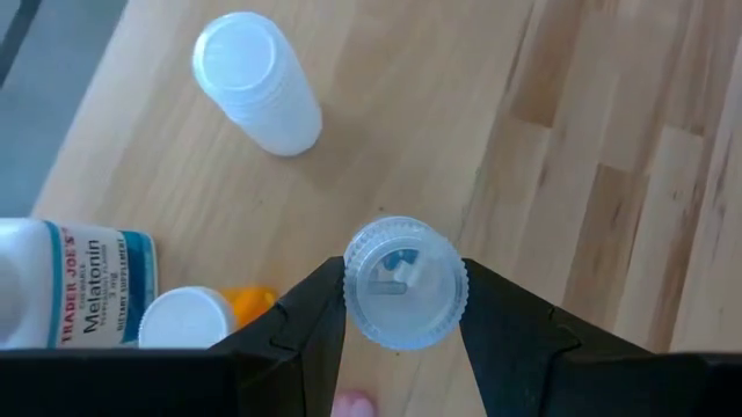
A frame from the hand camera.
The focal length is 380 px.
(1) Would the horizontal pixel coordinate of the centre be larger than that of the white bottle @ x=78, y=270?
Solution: yes
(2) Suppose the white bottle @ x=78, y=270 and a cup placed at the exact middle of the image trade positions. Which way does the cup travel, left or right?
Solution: left
